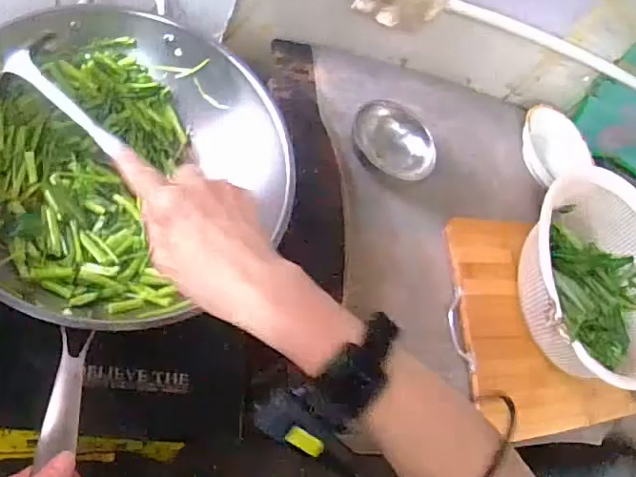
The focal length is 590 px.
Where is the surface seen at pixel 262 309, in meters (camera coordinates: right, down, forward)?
(-0.033, 0.041, 0.343)

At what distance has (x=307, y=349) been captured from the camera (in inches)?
13.44

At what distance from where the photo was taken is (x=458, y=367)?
27.08 inches

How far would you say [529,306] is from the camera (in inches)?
27.18

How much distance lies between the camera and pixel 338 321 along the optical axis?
34.9 cm

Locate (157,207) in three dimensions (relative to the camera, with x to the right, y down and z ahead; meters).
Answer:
(-0.101, -0.020, 0.361)

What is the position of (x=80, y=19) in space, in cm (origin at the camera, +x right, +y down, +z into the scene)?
(-23.0, -24.0, 55.6)

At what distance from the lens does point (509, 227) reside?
0.778 meters

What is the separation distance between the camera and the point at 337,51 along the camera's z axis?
79.3cm

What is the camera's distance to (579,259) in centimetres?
68.3

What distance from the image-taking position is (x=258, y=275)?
0.349m

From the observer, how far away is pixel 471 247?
748 millimetres
